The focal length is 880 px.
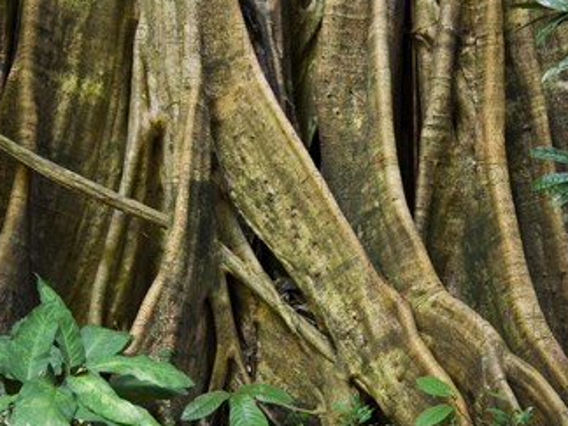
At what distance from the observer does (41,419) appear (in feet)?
7.85

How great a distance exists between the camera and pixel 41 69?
4110 mm

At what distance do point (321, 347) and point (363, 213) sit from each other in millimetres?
637

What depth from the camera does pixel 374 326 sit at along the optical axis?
3.48 m

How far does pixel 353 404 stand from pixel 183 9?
75.1 inches

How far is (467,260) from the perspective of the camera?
3.85 m

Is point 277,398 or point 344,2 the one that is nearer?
point 277,398

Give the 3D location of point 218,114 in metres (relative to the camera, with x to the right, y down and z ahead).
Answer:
(-0.29, -0.44, 3.92)

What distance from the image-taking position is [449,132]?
4001 mm

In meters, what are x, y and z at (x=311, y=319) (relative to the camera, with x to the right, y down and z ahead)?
(0.12, 0.46, 3.76)

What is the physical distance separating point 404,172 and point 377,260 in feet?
2.17

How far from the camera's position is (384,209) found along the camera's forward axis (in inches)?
149

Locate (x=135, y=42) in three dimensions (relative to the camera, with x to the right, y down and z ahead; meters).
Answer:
(-0.70, -0.81, 4.22)

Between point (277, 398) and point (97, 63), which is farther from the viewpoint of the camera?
point (97, 63)

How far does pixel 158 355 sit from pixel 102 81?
1545 mm

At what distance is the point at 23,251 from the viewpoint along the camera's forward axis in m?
3.90

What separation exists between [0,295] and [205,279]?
0.89 metres

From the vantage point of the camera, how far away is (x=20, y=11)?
4297 mm

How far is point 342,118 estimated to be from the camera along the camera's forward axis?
13.3 ft

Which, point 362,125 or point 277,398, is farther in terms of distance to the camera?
point 362,125

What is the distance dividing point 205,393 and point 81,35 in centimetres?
187
